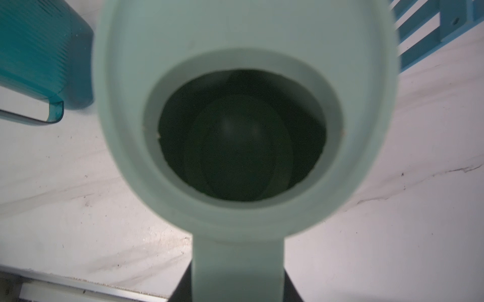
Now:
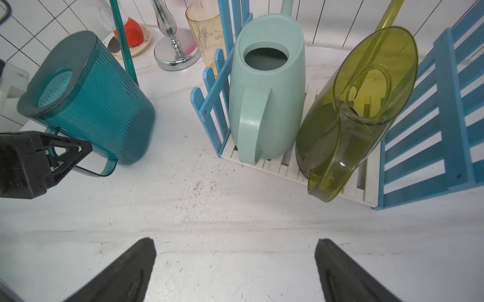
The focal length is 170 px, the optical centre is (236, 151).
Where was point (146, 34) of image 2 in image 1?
out of view
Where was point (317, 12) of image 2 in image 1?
out of view
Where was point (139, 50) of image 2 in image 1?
out of view
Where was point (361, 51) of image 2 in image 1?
out of view
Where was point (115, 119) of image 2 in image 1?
[33, 39]
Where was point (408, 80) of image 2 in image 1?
out of view
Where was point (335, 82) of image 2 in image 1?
out of view
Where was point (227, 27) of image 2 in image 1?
out of view
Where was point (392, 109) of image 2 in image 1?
out of view
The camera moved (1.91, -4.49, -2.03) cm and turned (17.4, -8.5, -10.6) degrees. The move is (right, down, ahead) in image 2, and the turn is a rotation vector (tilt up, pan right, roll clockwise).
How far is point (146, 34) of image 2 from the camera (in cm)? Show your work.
Same point in image 1: out of view, so can't triangulate
Depth: about 58.7 cm
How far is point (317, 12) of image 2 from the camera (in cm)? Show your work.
Same point in image 1: out of view, so can't triangulate
Depth: about 42.3 cm
